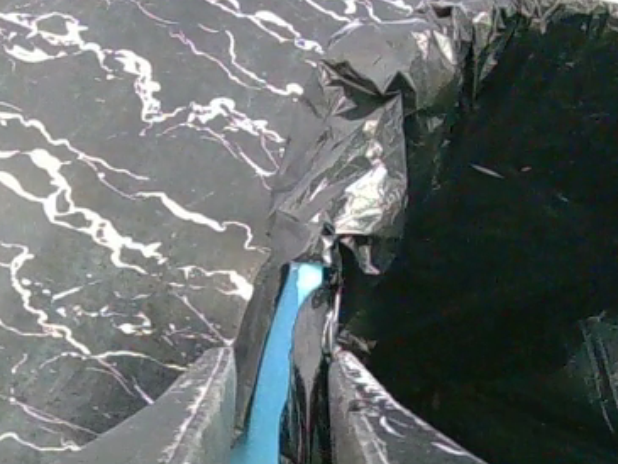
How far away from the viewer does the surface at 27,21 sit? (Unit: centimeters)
49.2 cm
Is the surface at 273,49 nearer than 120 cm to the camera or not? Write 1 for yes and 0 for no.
1
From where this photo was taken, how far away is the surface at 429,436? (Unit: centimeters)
9.4 cm
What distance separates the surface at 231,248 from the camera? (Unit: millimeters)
463 mm
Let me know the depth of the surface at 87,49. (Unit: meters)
0.496 m
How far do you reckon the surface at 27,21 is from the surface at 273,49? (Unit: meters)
0.188 m
